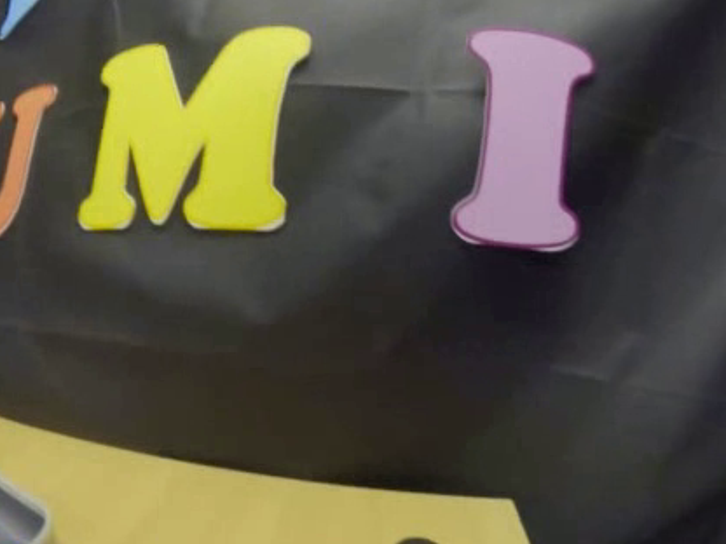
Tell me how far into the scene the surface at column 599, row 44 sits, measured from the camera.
70.6 cm

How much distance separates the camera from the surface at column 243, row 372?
76.5 cm

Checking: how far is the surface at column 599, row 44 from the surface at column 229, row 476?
86.2 cm

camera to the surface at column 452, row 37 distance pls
72.5 cm

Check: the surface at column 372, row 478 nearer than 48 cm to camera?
No

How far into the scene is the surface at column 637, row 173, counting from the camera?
71.1 cm

